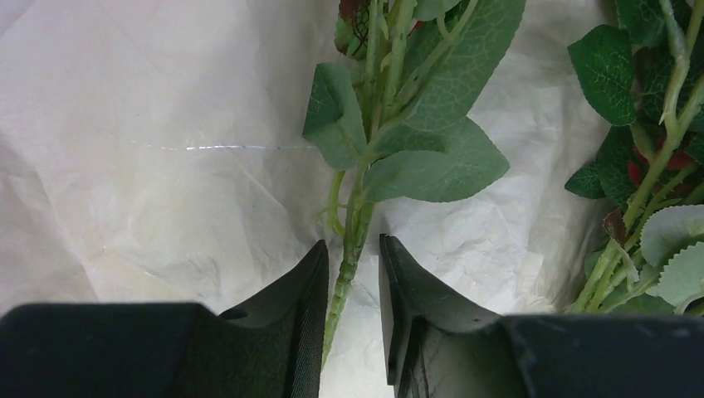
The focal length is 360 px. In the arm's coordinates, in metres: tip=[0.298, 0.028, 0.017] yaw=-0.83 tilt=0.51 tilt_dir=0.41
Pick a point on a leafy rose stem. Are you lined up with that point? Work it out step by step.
Leafy rose stem: at (597, 286)
Going straight down, the gripper lands at: (357, 245)
Error right in the image ≈ 0.102 m
Error up in the image ≈ -0.019 m
Image right, in the arm's axes = (cos(yaw), sin(yaw)) = (cos(-0.83), sin(-0.83)) = (0.675, -0.738)
Image up, in the arm's axes = (-sin(yaw), cos(yaw)) = (0.738, 0.675)
Move = error right · image right + error up · image up = 0.102 · (0.675, -0.738) + (-0.019) · (0.738, 0.675) = (0.055, -0.088) m
Target = tip + move = (0.298, 0.028) + (0.055, -0.088) = (0.353, -0.060) m
Distance to move = √(0.055² + (-0.088)²) = 0.104 m
Lined up (within 0.02 m)? 0.104 ≥ 0.02, so no
